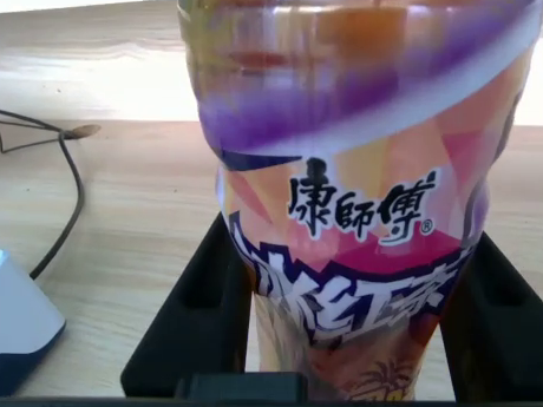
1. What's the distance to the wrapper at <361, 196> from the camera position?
About 64 millimetres
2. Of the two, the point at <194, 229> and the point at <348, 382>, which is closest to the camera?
The point at <348, 382>
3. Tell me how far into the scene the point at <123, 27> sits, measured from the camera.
About 465 millimetres
